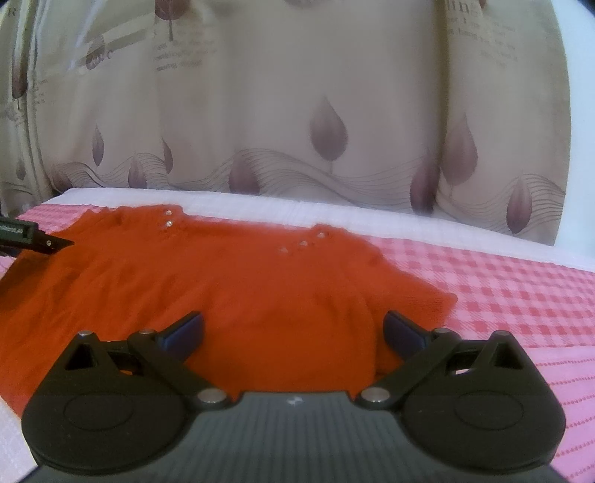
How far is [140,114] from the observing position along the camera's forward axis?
0.42m

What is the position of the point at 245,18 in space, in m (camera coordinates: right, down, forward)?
(-0.072, -0.340, 0.301)

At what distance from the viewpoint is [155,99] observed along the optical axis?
0.40 m

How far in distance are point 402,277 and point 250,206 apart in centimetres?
24.7

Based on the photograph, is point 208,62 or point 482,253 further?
point 208,62

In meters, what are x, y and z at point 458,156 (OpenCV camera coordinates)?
(0.208, -0.117, 0.293)

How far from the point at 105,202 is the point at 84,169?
0.696 ft

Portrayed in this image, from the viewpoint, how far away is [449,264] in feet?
0.87

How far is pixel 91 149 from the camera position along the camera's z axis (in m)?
0.49

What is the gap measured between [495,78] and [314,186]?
311 millimetres

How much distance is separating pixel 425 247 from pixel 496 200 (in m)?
0.16

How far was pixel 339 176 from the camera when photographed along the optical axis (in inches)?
15.48

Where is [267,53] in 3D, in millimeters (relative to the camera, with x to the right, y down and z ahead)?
(-38, -281, 327)

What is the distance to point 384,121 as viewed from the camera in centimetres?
33.8

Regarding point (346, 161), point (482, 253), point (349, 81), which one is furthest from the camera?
point (346, 161)

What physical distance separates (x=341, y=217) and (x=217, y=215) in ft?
0.54

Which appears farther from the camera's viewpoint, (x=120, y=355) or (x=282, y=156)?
(x=282, y=156)

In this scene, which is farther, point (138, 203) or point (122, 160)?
point (122, 160)

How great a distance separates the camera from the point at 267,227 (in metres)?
0.32

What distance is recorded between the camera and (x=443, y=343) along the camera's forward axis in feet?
0.25

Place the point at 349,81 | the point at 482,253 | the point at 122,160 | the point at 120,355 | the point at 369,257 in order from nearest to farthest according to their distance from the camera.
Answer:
the point at 120,355, the point at 369,257, the point at 482,253, the point at 349,81, the point at 122,160

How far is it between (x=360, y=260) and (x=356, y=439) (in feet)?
0.69

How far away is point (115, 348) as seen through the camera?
0.08 meters
